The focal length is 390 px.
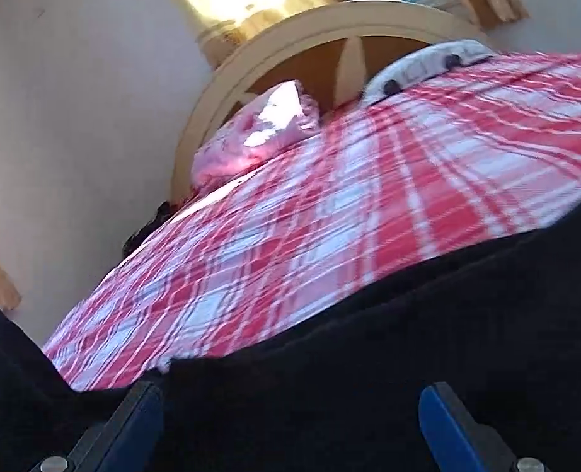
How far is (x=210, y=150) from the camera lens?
60.27 inches

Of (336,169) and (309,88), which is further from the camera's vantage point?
(309,88)

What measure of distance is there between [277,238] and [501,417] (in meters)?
0.41

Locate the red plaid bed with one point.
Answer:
[505, 161]

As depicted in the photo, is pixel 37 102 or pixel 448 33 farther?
pixel 37 102

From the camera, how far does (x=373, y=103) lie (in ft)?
4.71

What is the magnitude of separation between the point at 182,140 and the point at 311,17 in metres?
0.93

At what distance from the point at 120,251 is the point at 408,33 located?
198.3cm

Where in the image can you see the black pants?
(411, 350)

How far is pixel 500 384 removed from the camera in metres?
0.10

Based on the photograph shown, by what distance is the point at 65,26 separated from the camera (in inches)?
72.32

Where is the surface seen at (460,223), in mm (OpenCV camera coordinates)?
(106, -10, 226)

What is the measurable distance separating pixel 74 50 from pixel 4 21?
72.5 cm

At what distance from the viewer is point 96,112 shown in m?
2.03

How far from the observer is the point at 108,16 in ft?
5.92

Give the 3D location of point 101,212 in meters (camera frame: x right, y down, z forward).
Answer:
(-1.162, -0.171, 2.199)

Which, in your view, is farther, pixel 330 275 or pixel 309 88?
pixel 309 88

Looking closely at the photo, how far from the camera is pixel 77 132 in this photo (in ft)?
6.81

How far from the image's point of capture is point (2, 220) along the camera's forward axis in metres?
1.53
